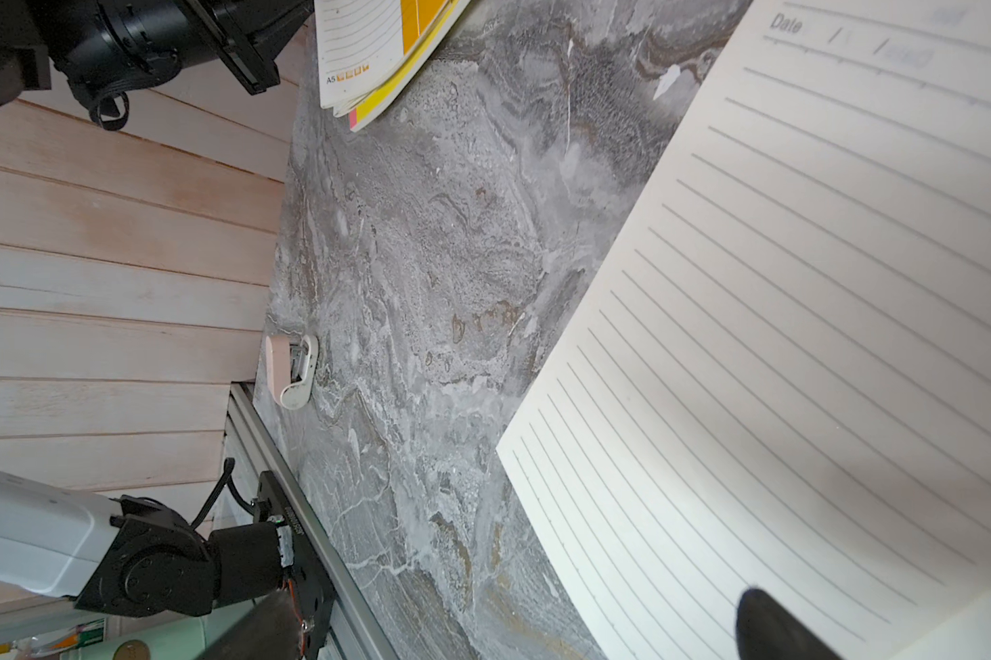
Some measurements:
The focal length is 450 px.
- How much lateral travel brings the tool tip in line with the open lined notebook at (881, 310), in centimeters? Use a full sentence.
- Laterally, the open lined notebook at (881, 310) lies away from the gripper tips by 10.2cm right.
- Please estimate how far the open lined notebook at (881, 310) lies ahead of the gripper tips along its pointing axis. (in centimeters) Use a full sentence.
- Along the tool axis, the open lined notebook at (881, 310) sits beyond the tool tip by 5.9cm.
